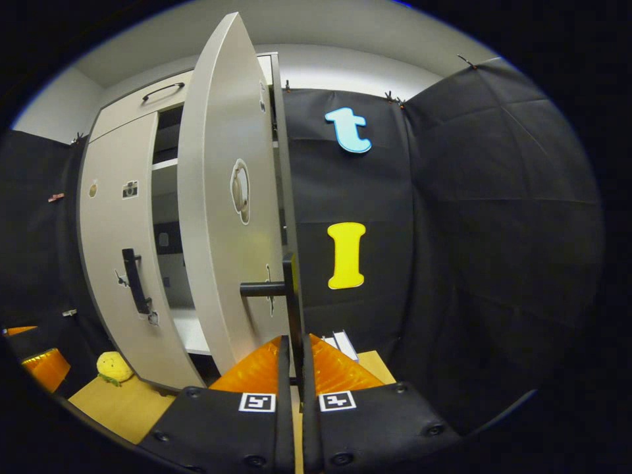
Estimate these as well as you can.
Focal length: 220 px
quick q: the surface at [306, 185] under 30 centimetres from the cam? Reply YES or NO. NO
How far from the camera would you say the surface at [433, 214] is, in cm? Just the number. 76.1
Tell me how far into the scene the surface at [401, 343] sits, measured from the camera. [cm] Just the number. 88.1
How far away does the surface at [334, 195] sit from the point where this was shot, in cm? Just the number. 79.1
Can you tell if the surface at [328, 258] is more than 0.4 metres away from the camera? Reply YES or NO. YES
